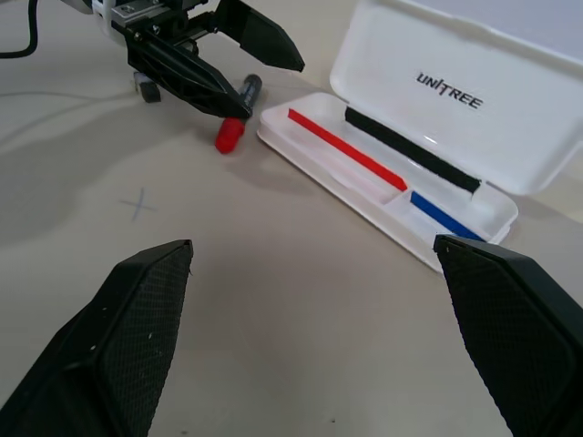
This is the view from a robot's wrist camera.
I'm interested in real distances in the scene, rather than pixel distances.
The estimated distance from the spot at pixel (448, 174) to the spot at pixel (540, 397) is two hundred fifty-six millimetres.
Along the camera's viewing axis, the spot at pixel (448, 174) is two hundred ninety-two millimetres out.
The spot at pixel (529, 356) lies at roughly sixty-four millimetres from the camera.
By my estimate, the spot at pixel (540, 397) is sixty-one millimetres from the camera.
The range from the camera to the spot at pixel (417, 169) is three hundred two millimetres.
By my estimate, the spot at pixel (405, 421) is one hundred fifty millimetres from the camera.
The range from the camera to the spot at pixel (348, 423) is one hundred fifty-six millimetres.
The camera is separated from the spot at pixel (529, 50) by two hundred forty-eight millimetres.
